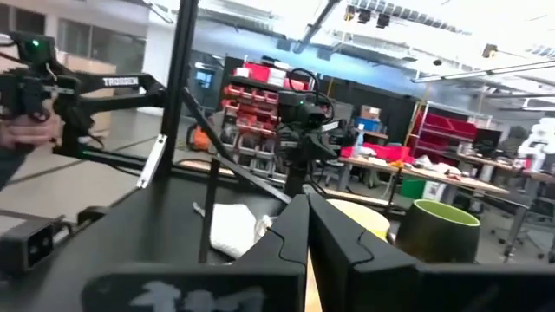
Query: What's the distance to the point at (328,63) from the camera position in metres?
Result: The camera's distance to the point at (328,63) comes out to 4.44 m.
Query: between the point at (68,17) and the point at (499,251) which is further from camera
Result: Between the point at (499,251) and the point at (68,17), the one that lies farther from the camera is the point at (68,17).
Query: Depth to the point at (192,19), please. Give it in metres.
Result: From where the picture was taken, the point at (192,19) is about 0.66 m away.
Query: How much distance lies between the point at (503,81) and the point at (123,49), point to point in metres?
Result: The point at (503,81) and the point at (123,49) are 5.75 m apart.
Query: Determine whether the point at (123,273) is positioned farther from the camera than the point at (123,49).
Result: No.
Query: depth from camera for the point at (503,81)
Give it in metres.
Result: The point at (503,81) appears at a camera distance of 4.31 m.
Query: What's the distance between the point at (499,251) and the point at (328,63) in metres?
Result: The actual distance between the point at (499,251) and the point at (328,63) is close to 3.27 m.
